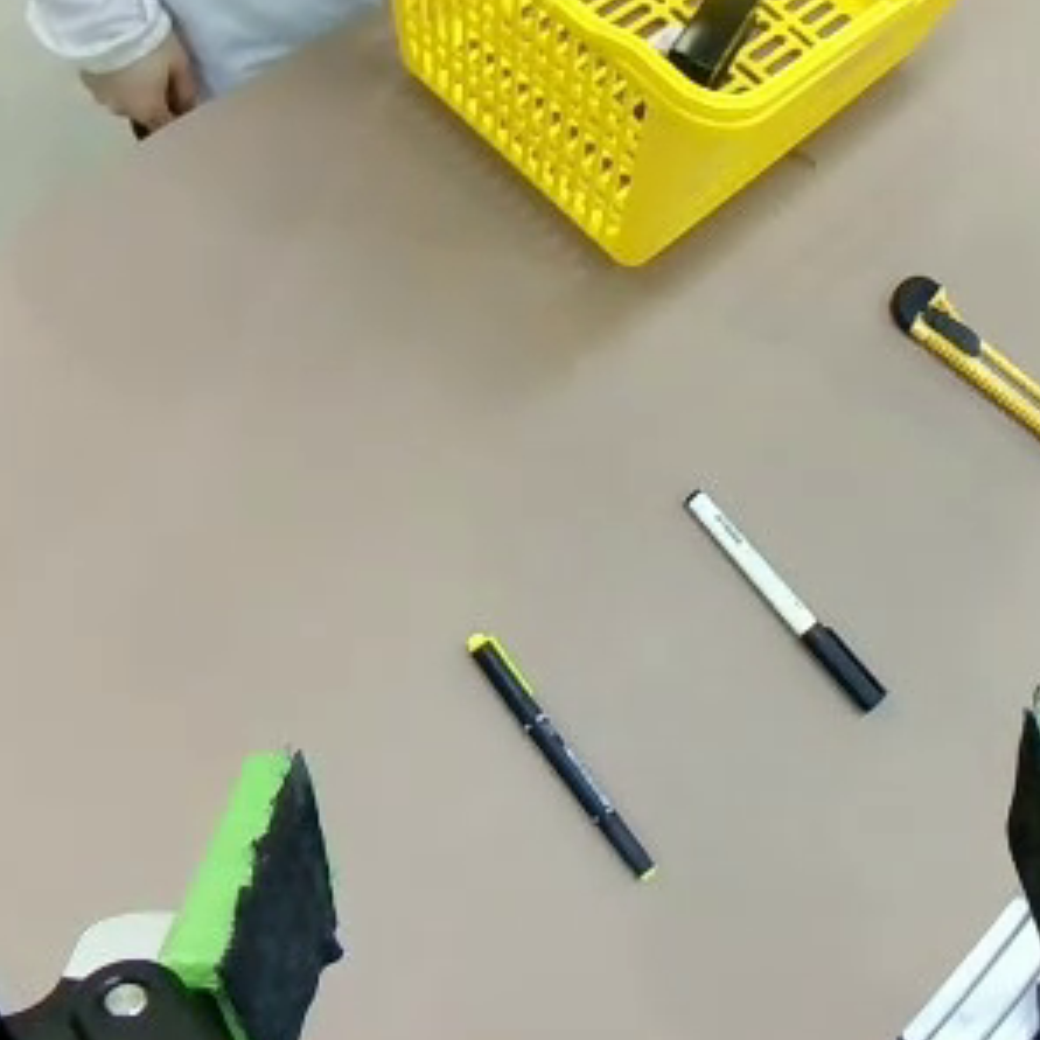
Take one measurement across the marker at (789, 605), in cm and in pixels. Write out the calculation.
Physical size ≈ 13.7 cm
Endpoints: (691, 495), (877, 704)
Apparent size = √((877 − 691)² + (704 − 495)²) = 280 px
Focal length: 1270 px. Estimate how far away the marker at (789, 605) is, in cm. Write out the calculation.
Distance = focal length × physical size / apparent size = 1270 × 13.7 / 280 = 62.1 cm
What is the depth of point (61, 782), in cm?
50.7
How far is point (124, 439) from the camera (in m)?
0.585
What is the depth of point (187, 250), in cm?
63.5
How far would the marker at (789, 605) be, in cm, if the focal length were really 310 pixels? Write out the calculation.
Distance = focal length × physical size / apparent size = 310 × 13.7 / 280 = 15.2 cm
